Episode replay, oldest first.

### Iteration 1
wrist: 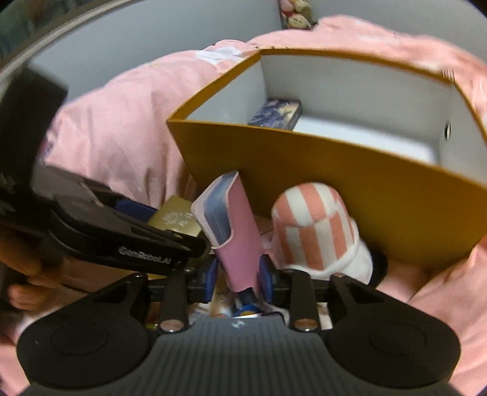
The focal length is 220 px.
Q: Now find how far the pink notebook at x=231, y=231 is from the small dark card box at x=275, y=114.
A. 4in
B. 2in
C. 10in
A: C

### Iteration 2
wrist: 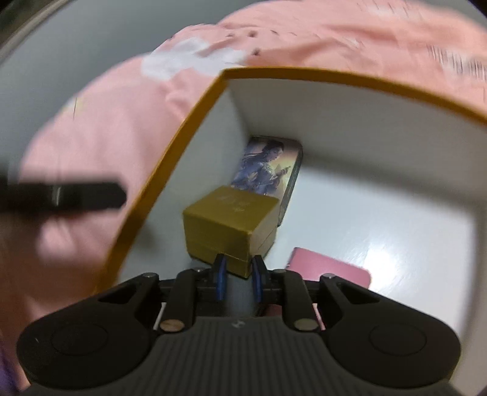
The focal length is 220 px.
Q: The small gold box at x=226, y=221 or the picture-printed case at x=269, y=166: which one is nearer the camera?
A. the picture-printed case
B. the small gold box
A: B
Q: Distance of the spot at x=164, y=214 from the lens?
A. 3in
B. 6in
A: B
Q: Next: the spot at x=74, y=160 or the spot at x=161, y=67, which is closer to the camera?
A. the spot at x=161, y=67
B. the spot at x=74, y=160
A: B
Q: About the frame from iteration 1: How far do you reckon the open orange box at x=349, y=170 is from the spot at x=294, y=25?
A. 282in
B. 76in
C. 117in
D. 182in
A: B
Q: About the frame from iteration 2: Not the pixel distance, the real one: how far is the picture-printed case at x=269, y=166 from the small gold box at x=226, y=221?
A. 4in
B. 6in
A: A
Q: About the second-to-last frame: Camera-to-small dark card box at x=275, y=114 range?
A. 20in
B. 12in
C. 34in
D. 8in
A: B
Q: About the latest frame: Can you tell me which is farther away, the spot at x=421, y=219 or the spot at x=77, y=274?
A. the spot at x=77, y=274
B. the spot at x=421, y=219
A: B
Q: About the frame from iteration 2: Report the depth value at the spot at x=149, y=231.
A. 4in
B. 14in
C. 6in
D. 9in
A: C
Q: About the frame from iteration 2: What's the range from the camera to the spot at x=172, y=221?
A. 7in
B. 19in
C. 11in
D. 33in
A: A
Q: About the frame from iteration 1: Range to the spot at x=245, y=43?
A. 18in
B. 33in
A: A
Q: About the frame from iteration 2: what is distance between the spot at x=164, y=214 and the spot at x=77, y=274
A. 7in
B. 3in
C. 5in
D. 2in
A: B
